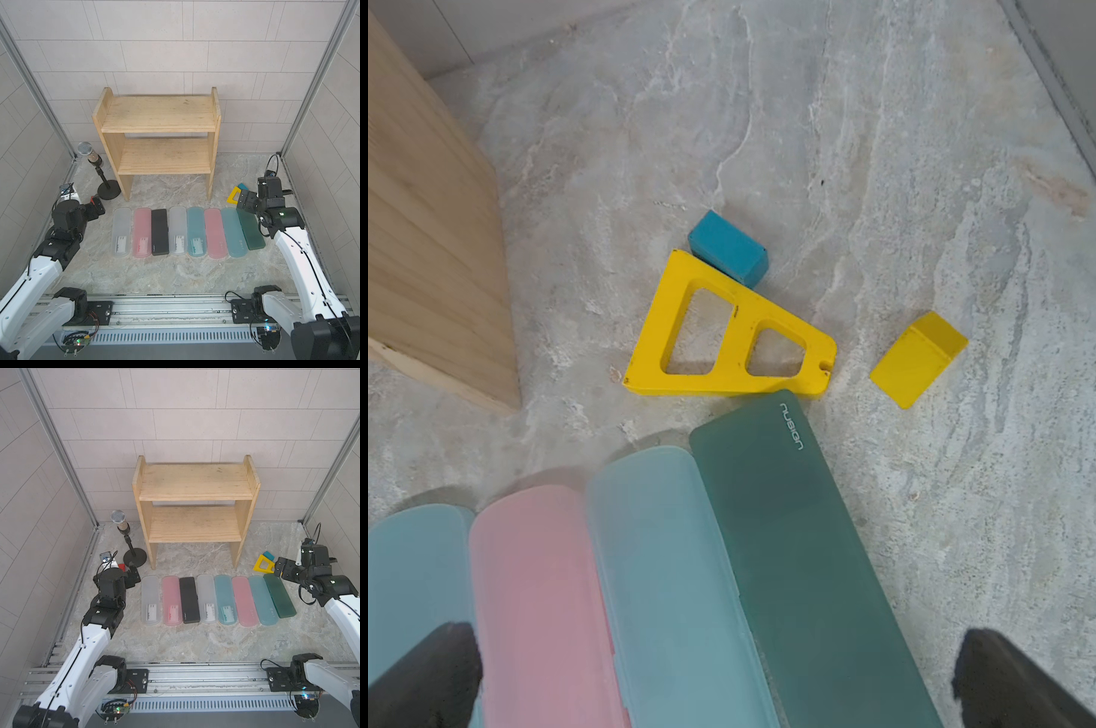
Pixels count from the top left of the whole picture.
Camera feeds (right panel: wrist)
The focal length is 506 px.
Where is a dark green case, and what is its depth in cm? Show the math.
Pixel: (802, 586)
Edge pixels: (751, 632), (880, 583)
Apparent size = √((880 - 751)² + (632 - 583)²) = 138 px
Actual size ≈ 7.3 cm
Depth = focal length · actual size / apparent size = 506 · 7.3 / 138 = 26.8 cm
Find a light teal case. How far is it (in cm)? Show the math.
Pixel: (678, 586)
Edge pixels: (613, 649), (743, 609)
Apparent size = √((743 - 613)² + (649 - 609)²) = 136 px
Actual size ≈ 7.7 cm
Depth = focal length · actual size / apparent size = 506 · 7.7 / 136 = 28.6 cm
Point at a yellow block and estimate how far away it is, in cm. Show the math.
Pixel: (918, 357)
Edge pixels: (885, 392), (949, 324)
Apparent size = √((949 - 885)² + (392 - 324)²) = 93 px
Actual size ≈ 5.4 cm
Depth = focal length · actual size / apparent size = 506 · 5.4 / 93 = 29.4 cm
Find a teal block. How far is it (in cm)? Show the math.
Pixel: (727, 245)
Edge pixels: (695, 227), (764, 276)
Apparent size = √((764 - 695)² + (276 - 227)²) = 85 px
Actual size ≈ 5.6 cm
Depth = focal length · actual size / apparent size = 506 · 5.6 / 85 = 33.3 cm
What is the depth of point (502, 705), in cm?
30.1
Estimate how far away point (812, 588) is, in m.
0.273
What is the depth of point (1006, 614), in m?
0.274
